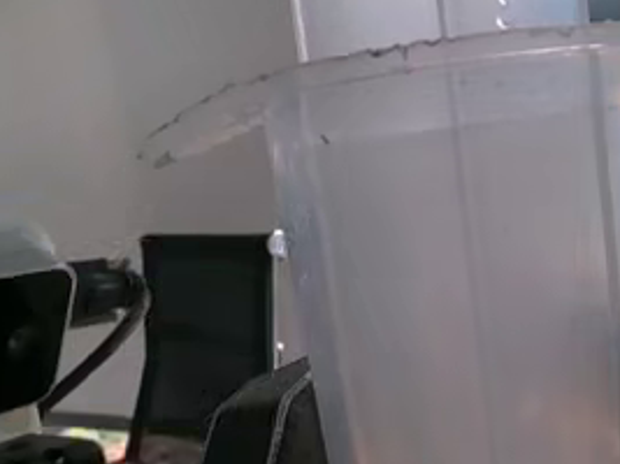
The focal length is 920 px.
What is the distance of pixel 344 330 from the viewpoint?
3.28 inches

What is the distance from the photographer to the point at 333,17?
85mm

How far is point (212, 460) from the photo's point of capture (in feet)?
0.264

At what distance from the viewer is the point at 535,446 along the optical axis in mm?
81

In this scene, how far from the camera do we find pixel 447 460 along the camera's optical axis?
0.269 feet

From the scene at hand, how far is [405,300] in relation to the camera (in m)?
0.080

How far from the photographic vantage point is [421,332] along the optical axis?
0.263 ft

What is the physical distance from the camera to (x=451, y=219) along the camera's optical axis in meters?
0.078

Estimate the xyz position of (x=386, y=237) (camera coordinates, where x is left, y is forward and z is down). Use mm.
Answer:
(-7, 80, 1)

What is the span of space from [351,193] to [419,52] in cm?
1.3

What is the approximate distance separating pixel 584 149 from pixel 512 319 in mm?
16

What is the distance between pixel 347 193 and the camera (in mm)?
80

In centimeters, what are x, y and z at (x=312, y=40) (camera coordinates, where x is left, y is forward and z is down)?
(0.0, 8.7, -1.7)

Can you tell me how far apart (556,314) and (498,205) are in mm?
11

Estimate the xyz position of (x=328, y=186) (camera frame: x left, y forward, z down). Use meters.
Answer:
(-0.002, 0.081, -0.004)
